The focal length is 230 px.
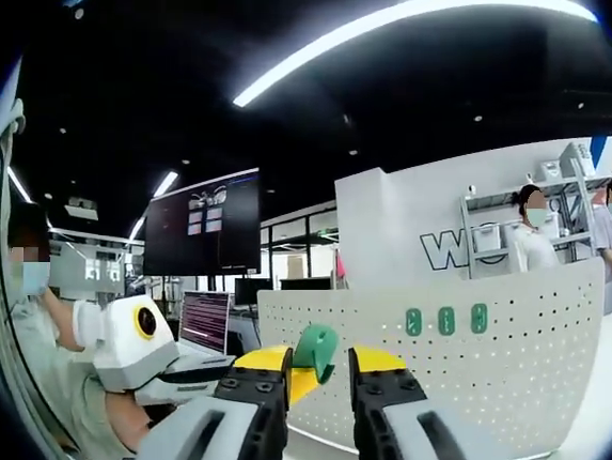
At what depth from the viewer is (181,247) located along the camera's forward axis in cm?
76.3

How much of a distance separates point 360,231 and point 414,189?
921mm

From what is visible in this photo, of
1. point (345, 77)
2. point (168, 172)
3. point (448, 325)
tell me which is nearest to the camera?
point (448, 325)

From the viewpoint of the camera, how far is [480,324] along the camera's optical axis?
0.744ft

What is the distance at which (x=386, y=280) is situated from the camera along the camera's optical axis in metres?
2.518

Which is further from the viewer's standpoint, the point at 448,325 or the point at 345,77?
the point at 345,77

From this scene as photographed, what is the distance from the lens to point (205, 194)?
0.776 metres

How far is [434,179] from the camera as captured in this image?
2520 millimetres

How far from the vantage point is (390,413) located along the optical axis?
49 millimetres

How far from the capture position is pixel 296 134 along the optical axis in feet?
8.500

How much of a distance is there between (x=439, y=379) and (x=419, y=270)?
254.5 cm

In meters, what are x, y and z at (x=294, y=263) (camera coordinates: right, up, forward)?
(-0.233, -0.665, 4.449)

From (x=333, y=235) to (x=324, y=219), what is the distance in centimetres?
38.2

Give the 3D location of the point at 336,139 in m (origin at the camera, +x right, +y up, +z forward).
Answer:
(0.380, 1.141, 2.679)

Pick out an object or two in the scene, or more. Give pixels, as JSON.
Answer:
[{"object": "board", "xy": [496, 353]}]

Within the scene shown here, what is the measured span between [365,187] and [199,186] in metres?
2.477

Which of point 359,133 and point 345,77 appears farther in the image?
point 359,133

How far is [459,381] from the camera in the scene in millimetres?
222
